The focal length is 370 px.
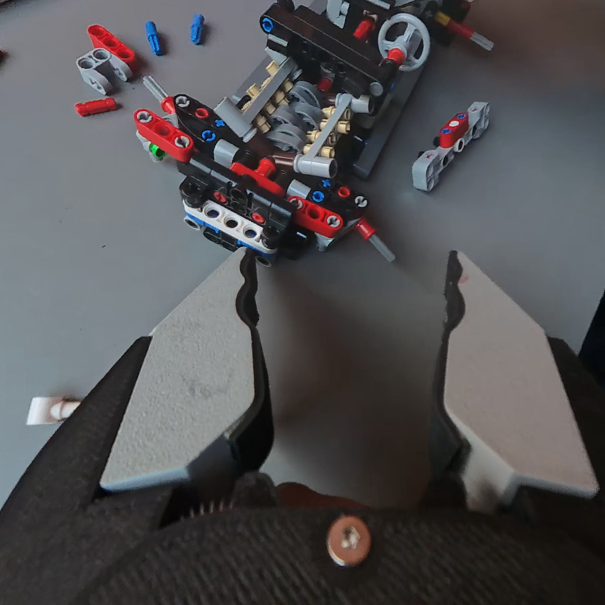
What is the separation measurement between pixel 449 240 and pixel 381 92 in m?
0.08

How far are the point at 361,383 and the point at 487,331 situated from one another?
0.08m

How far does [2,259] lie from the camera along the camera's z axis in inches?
5.90

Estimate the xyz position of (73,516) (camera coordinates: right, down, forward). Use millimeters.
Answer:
(-34, 32, 63)

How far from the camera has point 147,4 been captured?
194 millimetres

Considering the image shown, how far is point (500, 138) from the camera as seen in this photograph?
0.680ft

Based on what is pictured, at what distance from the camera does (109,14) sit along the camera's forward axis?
7.43 inches

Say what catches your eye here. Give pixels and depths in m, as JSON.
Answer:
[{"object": "grey table", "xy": [33, 225], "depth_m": 0.155}, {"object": "half-built brick car chassis", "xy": [289, 130], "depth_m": 0.148}, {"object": "grey beam sub-assembly", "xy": [450, 145], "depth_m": 0.180}]

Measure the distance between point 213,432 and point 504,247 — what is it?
178mm

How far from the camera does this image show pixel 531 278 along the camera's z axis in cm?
18.1

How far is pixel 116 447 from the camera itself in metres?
0.07

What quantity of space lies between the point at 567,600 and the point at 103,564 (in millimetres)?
61

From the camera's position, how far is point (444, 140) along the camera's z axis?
0.587 ft

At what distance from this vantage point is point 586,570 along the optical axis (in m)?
0.04

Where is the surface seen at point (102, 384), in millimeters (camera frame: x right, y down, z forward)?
(-40, 17, 85)
